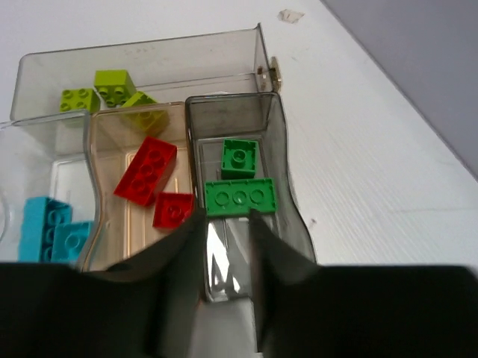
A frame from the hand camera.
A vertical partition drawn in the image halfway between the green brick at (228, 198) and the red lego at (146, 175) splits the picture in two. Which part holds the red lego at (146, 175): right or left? left
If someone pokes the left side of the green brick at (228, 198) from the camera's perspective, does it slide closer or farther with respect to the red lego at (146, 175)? farther
